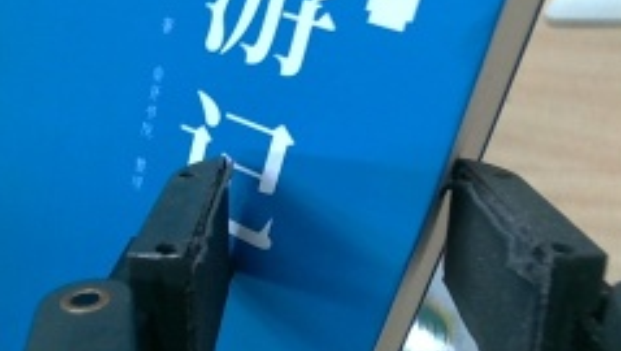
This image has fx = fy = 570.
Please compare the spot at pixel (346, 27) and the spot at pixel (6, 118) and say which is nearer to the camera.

The spot at pixel (346, 27).

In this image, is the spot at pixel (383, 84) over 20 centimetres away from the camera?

No.

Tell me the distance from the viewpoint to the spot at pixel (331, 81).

~8.9 centimetres.

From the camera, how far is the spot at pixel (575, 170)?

~20.3 centimetres.

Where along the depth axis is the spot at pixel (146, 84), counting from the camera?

~11.4 centimetres.

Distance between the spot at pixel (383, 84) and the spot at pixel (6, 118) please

~9.9 centimetres.

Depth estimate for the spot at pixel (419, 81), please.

~8.3 centimetres.

